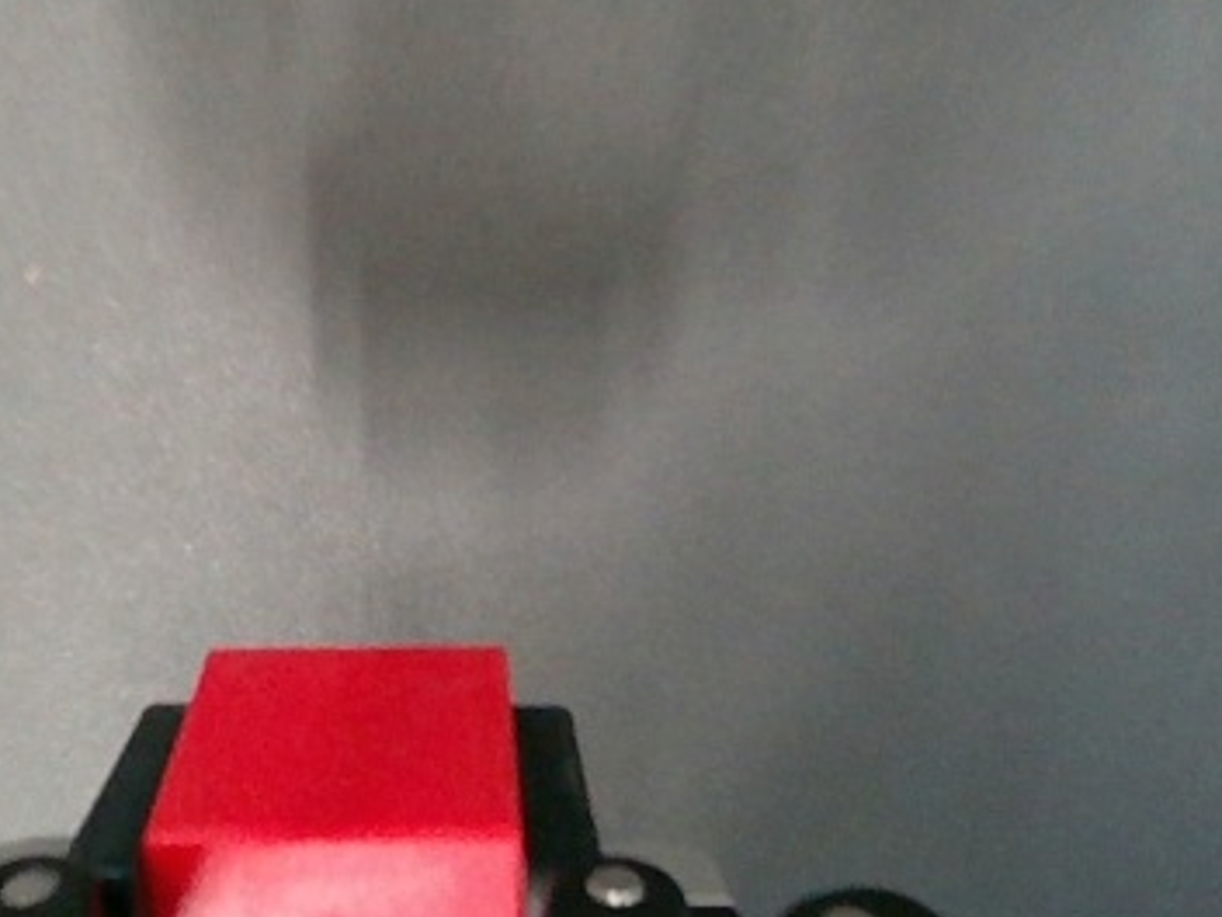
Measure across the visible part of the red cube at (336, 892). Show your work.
Actual size ≈ 3.3 cm
Endpoints: (144, 892), (525, 892)
Apparent size = 525 − 144 = 381 px
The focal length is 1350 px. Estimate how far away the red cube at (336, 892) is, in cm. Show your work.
Depth = focal length × actual size / apparent size = 1350 × 3.3 / 381 = 11.7 cm
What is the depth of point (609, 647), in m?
0.223
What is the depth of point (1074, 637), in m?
0.222
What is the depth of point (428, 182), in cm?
19.5
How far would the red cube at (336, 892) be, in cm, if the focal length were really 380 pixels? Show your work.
Depth = focal length × actual size / apparent size = 380 × 3.3 / 381 = 3.3 cm
